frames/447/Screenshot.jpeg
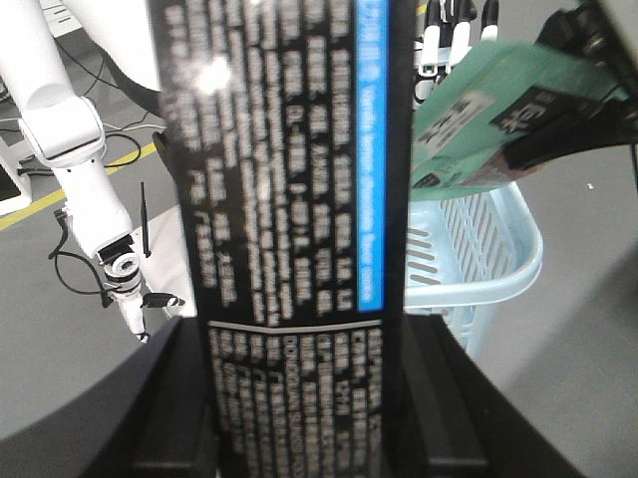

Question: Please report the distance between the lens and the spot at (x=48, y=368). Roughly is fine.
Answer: About 1.37 m.

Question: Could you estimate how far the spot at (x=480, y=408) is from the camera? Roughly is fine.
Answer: About 0.08 m.

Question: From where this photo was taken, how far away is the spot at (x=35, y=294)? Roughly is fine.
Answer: About 1.56 m.

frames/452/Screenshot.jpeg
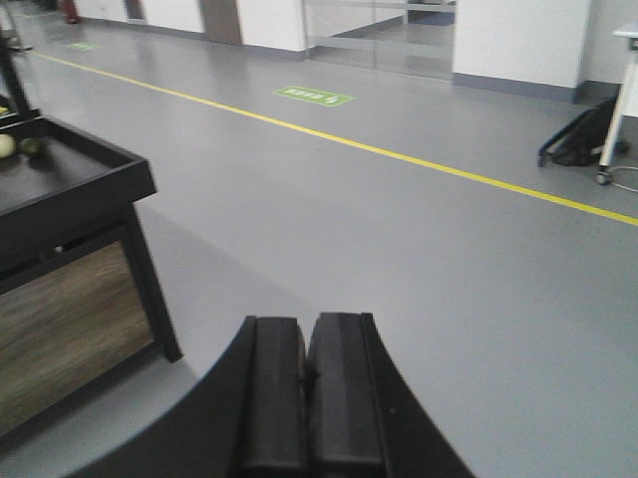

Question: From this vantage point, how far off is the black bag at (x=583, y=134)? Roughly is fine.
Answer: About 2.47 m.

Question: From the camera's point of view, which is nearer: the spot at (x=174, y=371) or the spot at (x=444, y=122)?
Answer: The spot at (x=174, y=371).

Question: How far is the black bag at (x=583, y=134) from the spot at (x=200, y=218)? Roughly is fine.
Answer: About 1.95 m.

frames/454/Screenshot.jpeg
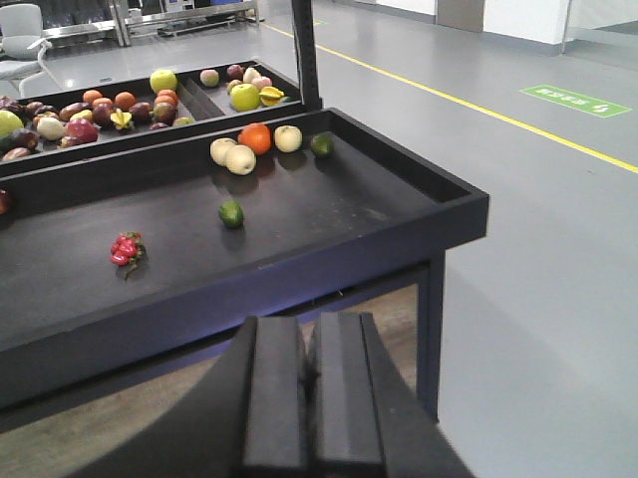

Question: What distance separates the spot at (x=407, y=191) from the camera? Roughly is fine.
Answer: About 1.15 m.

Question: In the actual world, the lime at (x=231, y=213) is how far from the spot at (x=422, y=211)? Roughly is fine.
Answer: About 0.40 m.

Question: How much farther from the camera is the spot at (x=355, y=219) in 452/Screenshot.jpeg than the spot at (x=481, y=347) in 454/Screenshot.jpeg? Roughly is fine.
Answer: 0.70 m.

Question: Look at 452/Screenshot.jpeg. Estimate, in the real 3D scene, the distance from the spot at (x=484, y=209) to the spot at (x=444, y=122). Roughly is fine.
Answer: About 1.15 m.

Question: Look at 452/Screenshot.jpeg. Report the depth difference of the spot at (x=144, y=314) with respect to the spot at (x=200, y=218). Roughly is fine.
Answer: About -0.95 m.

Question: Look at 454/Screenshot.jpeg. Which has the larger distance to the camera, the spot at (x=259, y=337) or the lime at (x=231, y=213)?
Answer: The lime at (x=231, y=213).

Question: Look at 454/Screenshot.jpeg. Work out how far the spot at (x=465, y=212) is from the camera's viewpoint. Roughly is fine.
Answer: About 0.96 m.

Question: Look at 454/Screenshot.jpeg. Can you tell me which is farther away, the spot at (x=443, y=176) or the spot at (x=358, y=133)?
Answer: The spot at (x=358, y=133).

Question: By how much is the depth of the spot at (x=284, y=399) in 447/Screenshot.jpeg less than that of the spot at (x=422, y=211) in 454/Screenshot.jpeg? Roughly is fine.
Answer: 0.85 m.

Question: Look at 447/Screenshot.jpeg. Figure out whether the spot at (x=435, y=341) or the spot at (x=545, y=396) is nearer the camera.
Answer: The spot at (x=435, y=341).

